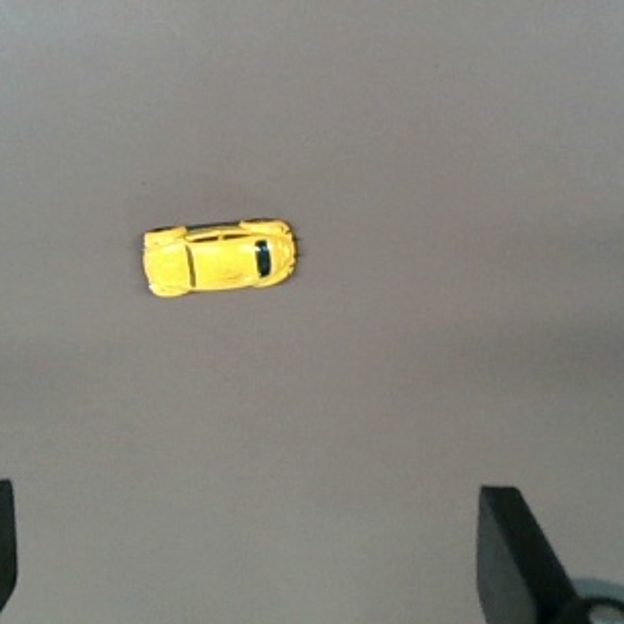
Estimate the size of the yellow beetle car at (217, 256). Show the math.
Actual size: about 10.5 cm
Edges: (143, 265), (295, 248)
Size in pixels = sqrt((295 - 143)^2 + (265 - 248)^2) = 153 px
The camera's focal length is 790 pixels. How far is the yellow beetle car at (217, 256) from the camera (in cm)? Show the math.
Distance = focal length * actual size / size in pixels = 790 * 10.5 / 153 = 54.2 cm
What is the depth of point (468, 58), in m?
0.533
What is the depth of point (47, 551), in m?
0.616
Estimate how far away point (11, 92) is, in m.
0.550
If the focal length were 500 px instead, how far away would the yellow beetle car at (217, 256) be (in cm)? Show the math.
Distance = focal length * actual size / size in pixels = 500 * 10.5 / 153 = 34.3 cm
